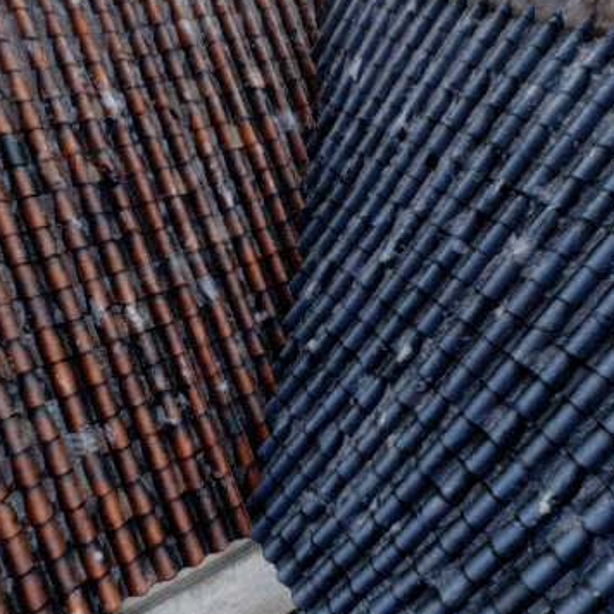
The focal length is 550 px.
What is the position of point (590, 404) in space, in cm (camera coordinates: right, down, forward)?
(135, 47, 272)

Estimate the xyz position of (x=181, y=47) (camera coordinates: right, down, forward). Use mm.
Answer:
(-967, -1993, 4205)

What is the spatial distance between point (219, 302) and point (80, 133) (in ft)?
5.00

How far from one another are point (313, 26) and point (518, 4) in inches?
69.9

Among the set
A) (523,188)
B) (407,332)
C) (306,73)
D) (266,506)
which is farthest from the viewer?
(306,73)

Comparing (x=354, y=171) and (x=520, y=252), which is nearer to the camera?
(x=520, y=252)

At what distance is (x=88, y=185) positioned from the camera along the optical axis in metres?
3.68

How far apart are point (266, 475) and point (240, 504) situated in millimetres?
262

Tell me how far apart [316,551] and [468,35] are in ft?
11.4

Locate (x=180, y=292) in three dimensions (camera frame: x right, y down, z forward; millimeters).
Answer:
(-894, -101, 3828)

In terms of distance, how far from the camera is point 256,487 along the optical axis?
3.80 metres

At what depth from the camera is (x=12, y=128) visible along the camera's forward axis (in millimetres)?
3576

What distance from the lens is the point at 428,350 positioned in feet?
11.0

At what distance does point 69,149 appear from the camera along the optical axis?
12.1ft

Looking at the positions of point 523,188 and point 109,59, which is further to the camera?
point 109,59

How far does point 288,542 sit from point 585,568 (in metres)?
1.73

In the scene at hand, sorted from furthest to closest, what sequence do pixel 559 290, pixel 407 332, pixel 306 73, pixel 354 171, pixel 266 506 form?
1. pixel 306 73
2. pixel 354 171
3. pixel 266 506
4. pixel 407 332
5. pixel 559 290

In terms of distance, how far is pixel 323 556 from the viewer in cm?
341

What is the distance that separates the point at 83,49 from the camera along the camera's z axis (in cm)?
387

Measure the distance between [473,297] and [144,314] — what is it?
7.01 ft

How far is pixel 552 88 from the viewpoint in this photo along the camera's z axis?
10.8 feet

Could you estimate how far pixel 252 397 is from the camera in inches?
154

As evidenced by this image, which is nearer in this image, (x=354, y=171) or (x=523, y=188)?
(x=523, y=188)
